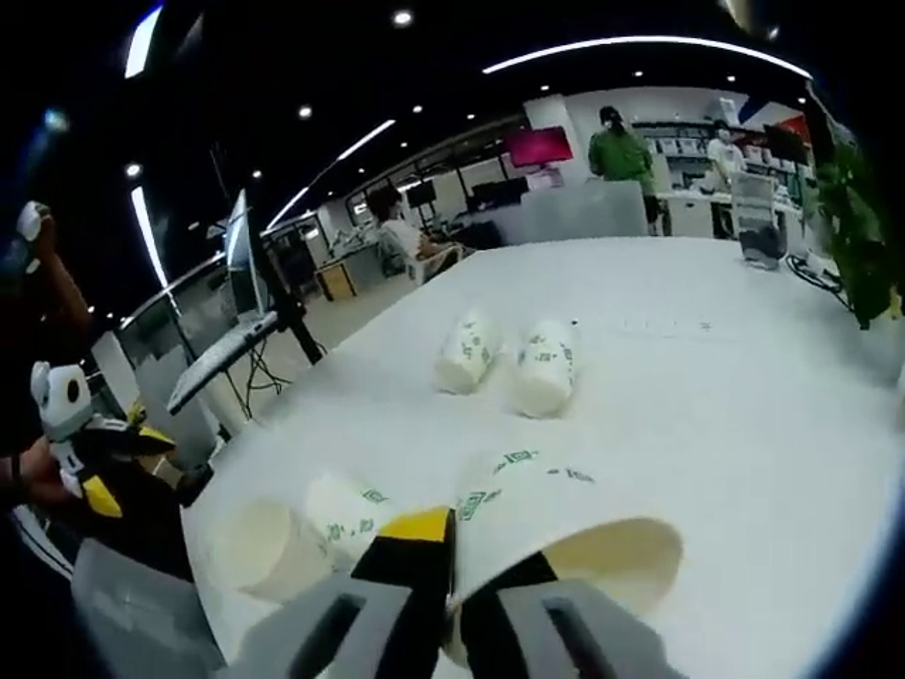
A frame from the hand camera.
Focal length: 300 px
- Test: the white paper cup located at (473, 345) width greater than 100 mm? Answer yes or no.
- no
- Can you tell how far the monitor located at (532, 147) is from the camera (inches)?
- 81.5 in
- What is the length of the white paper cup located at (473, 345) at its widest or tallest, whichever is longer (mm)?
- 107 mm
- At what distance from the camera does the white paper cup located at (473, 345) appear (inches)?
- 13.6 in
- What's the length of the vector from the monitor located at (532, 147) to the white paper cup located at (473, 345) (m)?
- 2.647 m
